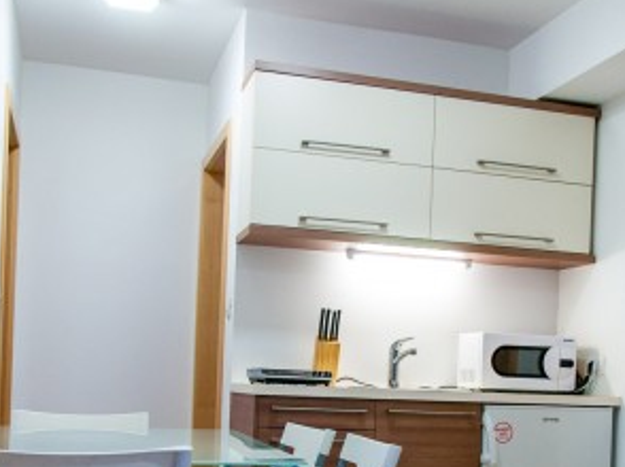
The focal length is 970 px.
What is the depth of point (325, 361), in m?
4.316
